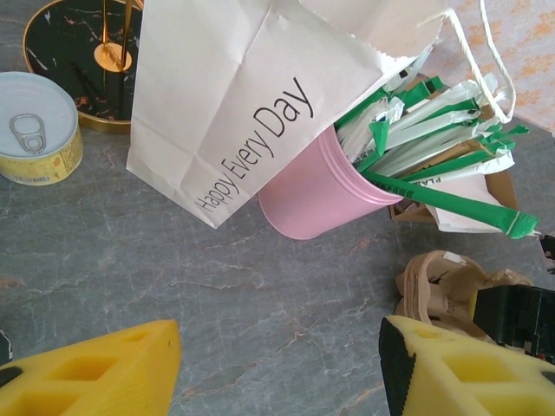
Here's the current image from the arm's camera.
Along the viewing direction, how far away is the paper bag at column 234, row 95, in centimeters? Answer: 19.2 centimeters
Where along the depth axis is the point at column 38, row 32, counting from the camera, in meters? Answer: 0.327 meters
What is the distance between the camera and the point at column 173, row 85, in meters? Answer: 0.207 meters
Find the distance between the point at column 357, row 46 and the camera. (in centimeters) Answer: 13.6 centimeters
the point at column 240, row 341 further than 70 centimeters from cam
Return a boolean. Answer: false
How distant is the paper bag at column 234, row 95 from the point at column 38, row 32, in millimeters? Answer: 268 millimeters
